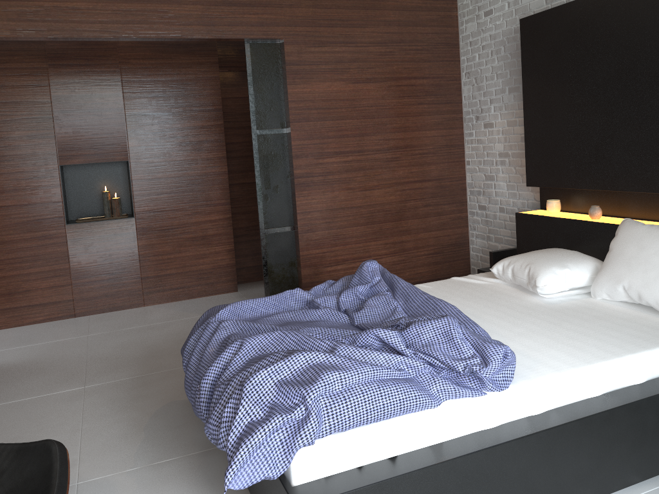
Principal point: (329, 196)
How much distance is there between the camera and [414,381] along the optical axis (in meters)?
1.85

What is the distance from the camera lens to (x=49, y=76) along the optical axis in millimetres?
4669

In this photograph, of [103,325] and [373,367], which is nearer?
[373,367]

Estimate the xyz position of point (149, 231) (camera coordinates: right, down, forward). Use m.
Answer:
(-1.59, 0.31, 5.03)

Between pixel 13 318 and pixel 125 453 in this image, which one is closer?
pixel 125 453

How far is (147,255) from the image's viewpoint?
5032 millimetres

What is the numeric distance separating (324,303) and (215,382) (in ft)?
2.77

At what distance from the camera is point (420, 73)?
456 cm

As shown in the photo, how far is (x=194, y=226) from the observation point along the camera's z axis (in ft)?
17.0

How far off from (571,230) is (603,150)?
19.6 inches

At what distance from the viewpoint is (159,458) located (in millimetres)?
2469

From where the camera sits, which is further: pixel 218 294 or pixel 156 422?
pixel 218 294

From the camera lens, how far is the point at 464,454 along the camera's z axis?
173cm

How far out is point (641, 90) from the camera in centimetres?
297

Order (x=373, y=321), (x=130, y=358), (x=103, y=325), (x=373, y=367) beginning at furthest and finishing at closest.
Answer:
(x=103, y=325) → (x=130, y=358) → (x=373, y=321) → (x=373, y=367)

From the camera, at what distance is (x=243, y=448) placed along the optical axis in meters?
1.57

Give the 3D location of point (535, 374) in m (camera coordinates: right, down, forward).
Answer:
(0.73, 0.63, 2.02)

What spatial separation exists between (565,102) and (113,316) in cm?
386

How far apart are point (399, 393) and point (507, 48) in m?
3.12

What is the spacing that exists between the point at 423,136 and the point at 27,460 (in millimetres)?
3567

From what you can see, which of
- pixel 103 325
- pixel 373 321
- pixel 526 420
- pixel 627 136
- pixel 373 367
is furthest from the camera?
pixel 103 325

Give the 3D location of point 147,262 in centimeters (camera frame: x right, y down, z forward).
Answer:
(-161, 58, 503)

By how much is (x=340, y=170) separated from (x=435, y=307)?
2.10 m
